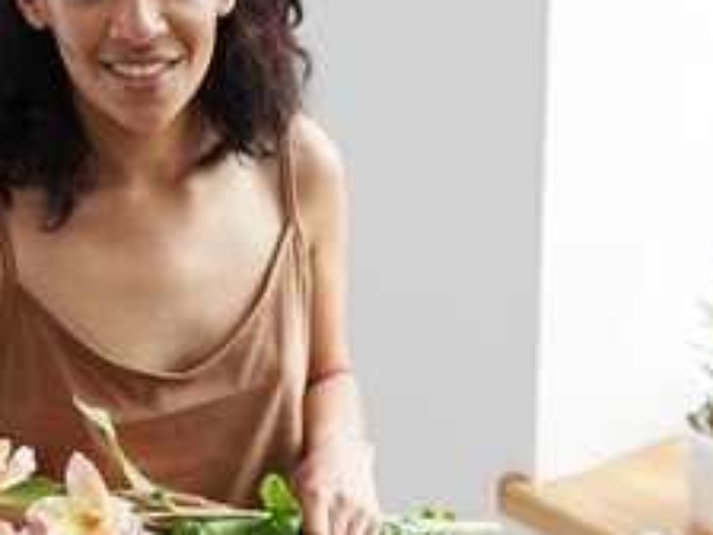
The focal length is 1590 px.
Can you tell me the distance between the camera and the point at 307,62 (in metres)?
1.18

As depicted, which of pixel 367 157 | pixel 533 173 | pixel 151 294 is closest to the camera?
pixel 151 294

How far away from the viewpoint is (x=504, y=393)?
5.35 ft

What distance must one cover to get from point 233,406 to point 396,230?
713mm

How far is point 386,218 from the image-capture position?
1771 millimetres

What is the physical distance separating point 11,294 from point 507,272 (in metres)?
0.68

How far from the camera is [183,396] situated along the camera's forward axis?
1054mm

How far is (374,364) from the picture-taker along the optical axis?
6.05 feet

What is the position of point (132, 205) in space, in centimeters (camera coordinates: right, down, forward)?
(-15, -4, 107)

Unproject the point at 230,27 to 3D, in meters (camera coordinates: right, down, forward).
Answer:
(-0.09, -0.17, 1.11)

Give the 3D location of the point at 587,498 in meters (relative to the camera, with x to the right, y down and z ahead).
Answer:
(0.23, 0.23, 1.58)

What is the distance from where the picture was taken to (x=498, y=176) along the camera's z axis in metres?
1.56

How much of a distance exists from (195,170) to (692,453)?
1.97ft

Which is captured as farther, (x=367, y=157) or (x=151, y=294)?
(x=367, y=157)

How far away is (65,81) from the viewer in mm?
1067

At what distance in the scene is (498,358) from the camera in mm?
1633

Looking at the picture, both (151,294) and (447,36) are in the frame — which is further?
(447,36)

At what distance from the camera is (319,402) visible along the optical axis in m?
1.16

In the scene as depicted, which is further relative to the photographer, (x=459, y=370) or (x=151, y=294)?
(x=459, y=370)

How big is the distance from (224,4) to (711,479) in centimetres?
69

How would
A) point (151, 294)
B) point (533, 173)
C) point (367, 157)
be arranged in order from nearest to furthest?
point (151, 294)
point (533, 173)
point (367, 157)

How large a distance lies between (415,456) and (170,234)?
0.78 m

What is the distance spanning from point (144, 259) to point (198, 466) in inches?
5.6
